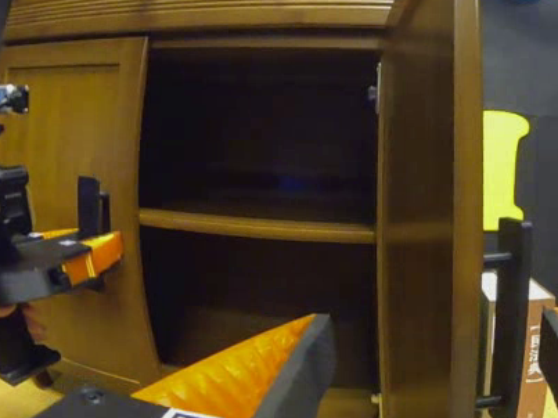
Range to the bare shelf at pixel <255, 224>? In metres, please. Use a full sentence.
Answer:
Seen from the camera, the bare shelf at pixel <255, 224> lies at a depth of 0.497 metres.
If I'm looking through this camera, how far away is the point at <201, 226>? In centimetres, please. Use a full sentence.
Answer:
The camera is separated from the point at <201, 226> by 49.5 centimetres.
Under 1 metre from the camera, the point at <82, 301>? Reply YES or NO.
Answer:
YES
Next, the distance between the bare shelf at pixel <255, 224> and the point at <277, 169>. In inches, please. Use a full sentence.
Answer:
The straight-line distance between the bare shelf at pixel <255, 224> and the point at <277, 169> is 11.9 inches.
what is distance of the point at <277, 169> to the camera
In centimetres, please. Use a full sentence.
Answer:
The point at <277, 169> is at a depth of 78.3 centimetres.
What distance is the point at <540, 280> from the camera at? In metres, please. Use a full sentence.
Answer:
In camera coordinates, the point at <540, 280> has a depth of 0.963 metres.
